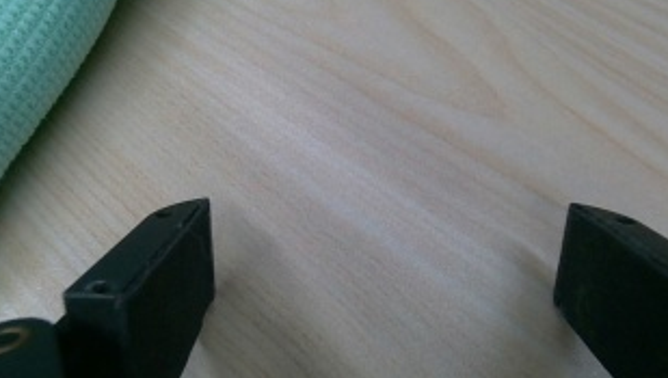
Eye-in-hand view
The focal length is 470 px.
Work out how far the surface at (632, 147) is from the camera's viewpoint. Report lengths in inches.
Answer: About 5 inches from the camera.
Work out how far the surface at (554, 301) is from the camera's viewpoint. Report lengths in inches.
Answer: About 4 inches from the camera.
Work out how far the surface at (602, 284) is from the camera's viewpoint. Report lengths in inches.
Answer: About 3 inches from the camera.
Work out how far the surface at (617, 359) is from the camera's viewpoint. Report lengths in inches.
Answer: About 3 inches from the camera.
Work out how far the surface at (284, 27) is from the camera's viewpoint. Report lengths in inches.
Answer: About 5 inches from the camera.
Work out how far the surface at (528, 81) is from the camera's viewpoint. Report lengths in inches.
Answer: About 5 inches from the camera.
